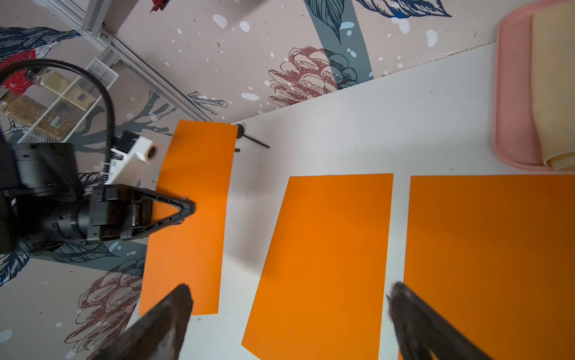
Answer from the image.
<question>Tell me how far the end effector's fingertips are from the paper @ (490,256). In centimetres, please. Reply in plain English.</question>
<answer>25.4 centimetres away.</answer>
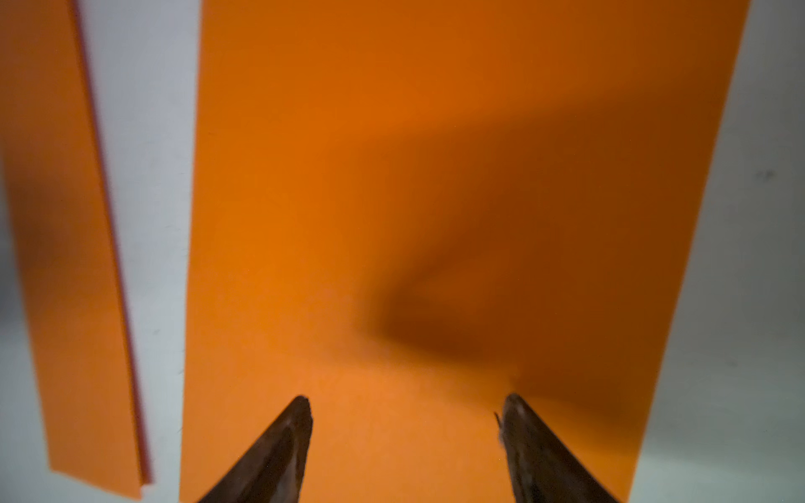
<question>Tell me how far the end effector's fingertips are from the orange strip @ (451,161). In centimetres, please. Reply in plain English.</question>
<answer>8.5 centimetres away.</answer>
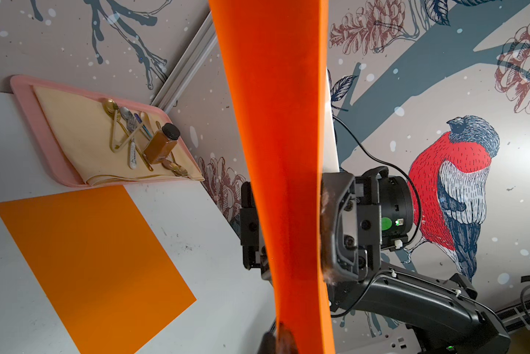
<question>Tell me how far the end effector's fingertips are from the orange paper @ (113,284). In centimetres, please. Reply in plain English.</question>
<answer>44.5 centimetres away.</answer>
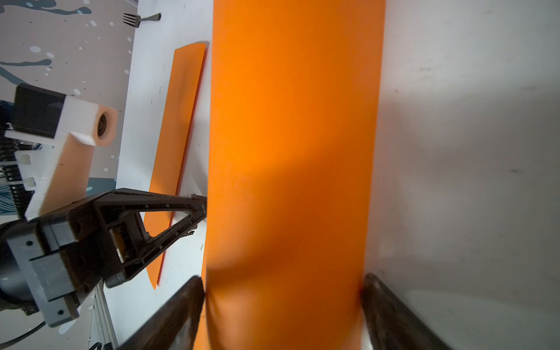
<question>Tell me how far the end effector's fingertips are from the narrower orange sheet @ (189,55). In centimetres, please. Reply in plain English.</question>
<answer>26.7 centimetres away.</answer>
